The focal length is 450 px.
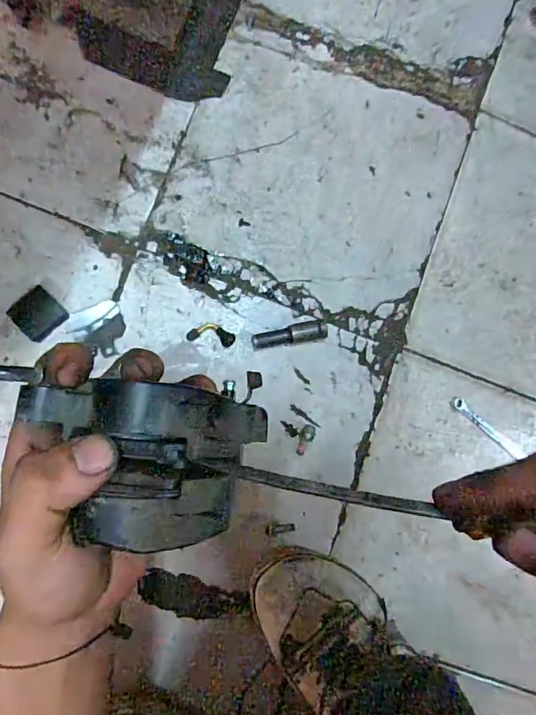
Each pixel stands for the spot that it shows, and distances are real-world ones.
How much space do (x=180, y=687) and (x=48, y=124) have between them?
580mm

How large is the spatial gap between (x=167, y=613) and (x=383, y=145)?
0.559 meters

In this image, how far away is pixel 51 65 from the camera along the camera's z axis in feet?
1.549

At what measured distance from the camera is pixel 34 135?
0.468 metres

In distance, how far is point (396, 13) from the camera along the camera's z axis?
529mm

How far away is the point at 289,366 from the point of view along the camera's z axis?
482 mm

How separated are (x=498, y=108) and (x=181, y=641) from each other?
0.693 m

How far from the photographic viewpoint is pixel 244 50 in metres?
0.503

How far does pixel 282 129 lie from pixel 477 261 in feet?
0.893

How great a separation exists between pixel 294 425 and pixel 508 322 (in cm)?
28.6

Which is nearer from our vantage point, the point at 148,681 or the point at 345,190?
the point at 148,681

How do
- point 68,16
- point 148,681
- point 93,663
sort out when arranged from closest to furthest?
point 93,663, point 148,681, point 68,16

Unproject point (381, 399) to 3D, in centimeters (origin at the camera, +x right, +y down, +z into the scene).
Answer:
(12.6, 4.6, 49.4)

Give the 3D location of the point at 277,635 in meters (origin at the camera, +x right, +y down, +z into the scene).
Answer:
(0.009, 0.263, 0.422)

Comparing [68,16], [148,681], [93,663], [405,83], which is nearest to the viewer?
[93,663]

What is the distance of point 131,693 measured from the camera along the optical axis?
420 millimetres

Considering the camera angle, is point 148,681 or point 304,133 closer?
point 148,681

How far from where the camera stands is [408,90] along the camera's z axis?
528mm

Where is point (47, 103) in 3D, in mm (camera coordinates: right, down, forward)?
(-233, -267, 470)

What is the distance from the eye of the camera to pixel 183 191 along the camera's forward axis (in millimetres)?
482

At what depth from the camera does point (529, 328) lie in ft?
1.743

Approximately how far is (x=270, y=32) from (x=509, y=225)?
35.5 cm

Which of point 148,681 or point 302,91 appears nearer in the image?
point 148,681
